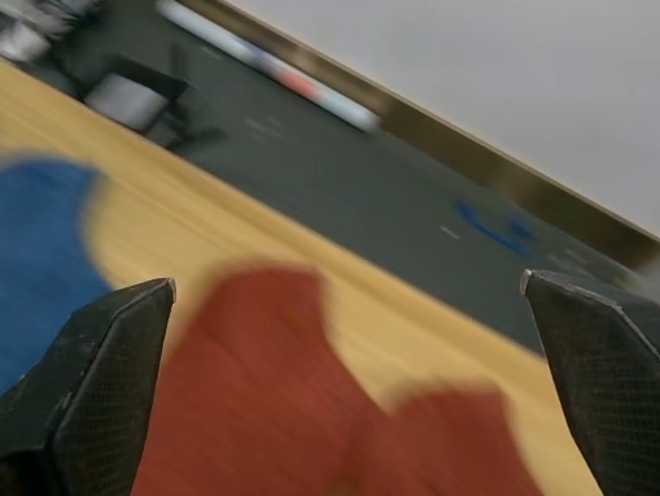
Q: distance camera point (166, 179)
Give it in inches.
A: 11.3 in.
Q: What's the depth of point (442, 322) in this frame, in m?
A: 0.263 m.
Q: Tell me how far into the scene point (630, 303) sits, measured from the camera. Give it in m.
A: 0.078 m.
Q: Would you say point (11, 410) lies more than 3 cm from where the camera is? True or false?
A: True.
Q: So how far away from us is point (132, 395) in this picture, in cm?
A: 7.9 cm.
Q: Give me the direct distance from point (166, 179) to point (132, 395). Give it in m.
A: 0.226 m.
